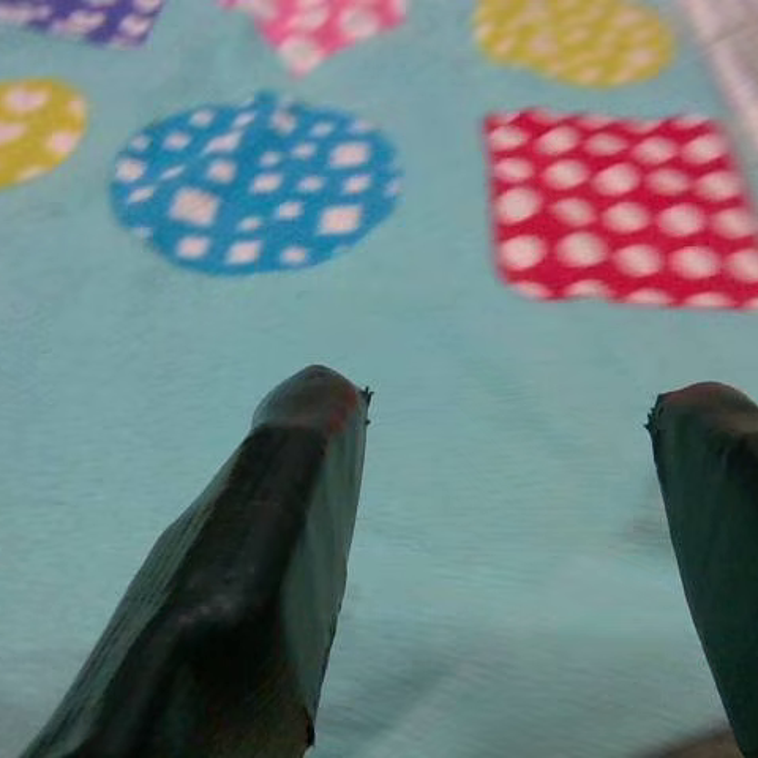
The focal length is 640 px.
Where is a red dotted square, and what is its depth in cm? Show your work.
Pixel: (616, 209)
Opposite edges: (492, 205), (757, 213)
Span in pixels = sqrt((757 - 492)^2 + (213 - 205)^2) = 265 px
True span: about 13.7 cm
Depth = focal length * true span / span in pixels = 640 * 13.7 / 265 = 33.1 cm
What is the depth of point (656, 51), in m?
0.42
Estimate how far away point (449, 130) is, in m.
0.34
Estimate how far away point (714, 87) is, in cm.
39.8
